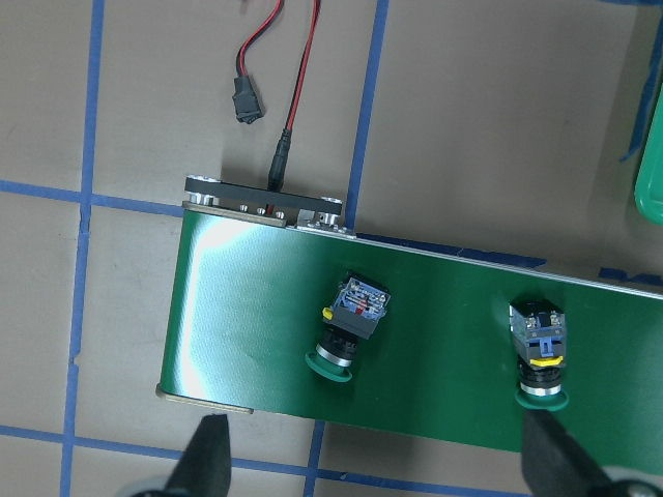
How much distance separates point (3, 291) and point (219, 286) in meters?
0.232

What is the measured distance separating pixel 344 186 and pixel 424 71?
12.2 centimetres

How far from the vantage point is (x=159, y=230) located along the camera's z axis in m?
0.441

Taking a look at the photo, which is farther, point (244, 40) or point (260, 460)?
point (260, 460)

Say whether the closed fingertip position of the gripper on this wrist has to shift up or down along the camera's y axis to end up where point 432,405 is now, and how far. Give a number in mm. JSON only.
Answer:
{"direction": "down", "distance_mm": 68}

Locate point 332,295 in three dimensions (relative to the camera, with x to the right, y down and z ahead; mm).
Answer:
(-2, 36, 378)

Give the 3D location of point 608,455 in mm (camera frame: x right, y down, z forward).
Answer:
(229, 171, 399)

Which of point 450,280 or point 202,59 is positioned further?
point 202,59

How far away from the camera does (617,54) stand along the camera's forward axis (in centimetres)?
42.0

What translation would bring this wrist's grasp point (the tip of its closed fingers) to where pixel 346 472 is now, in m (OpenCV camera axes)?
(0.000, 0.164, 0.318)

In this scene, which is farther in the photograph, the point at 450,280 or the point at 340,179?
the point at 340,179

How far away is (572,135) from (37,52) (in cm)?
47.6

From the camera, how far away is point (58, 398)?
0.465 m

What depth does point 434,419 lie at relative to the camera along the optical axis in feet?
1.285

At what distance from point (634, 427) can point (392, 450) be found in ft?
0.701

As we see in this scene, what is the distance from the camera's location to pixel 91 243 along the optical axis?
0.442 metres

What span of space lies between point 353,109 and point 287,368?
0.230 meters

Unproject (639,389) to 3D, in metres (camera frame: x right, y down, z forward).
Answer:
(0.251, 0.115, 0.394)

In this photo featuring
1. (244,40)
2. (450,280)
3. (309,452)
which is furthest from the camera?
(309,452)

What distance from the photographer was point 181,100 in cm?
42.3

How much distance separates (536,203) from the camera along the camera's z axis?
17.30 inches

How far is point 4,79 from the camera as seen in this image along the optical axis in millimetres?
419

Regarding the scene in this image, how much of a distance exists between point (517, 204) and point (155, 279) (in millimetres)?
341

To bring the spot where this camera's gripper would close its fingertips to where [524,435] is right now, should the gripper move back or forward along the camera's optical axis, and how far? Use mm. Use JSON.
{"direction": "back", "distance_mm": 18}

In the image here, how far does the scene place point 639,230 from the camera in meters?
0.444

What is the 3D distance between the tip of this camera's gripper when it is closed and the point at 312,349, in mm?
226

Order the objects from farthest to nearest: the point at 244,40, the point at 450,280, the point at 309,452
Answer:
the point at 309,452
the point at 244,40
the point at 450,280
